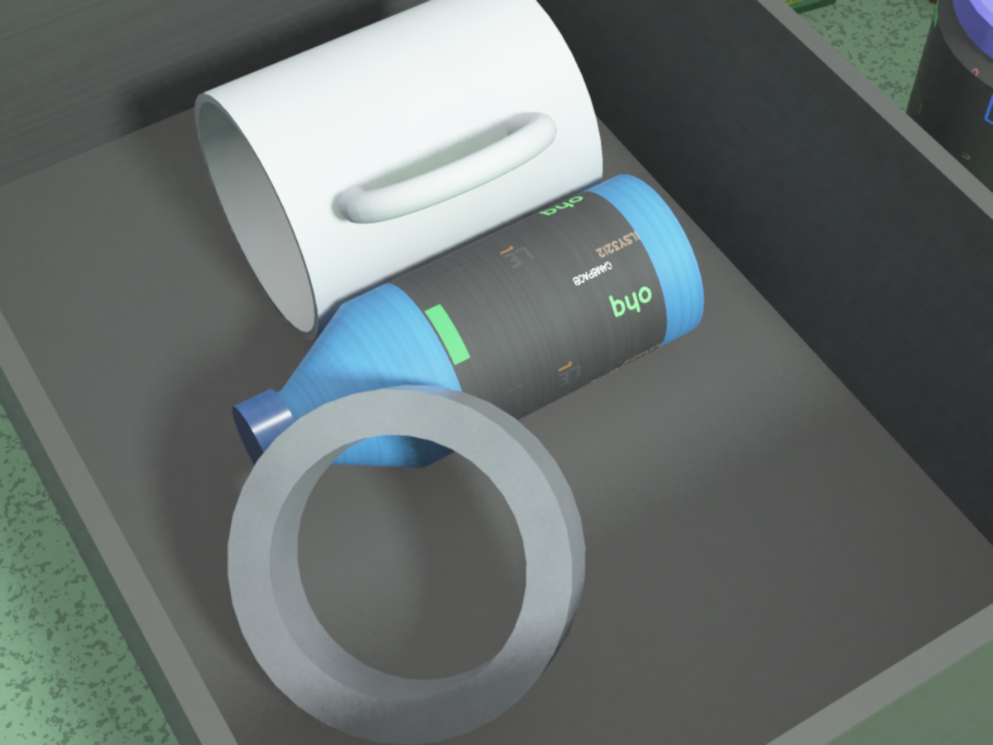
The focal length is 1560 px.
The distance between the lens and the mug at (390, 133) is 500mm.
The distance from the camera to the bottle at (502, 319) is 492mm.
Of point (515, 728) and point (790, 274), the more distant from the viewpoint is point (790, 274).
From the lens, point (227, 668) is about 482mm away.
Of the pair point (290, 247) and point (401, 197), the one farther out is point (290, 247).
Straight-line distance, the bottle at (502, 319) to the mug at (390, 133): 70mm.
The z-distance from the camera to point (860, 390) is 537mm.
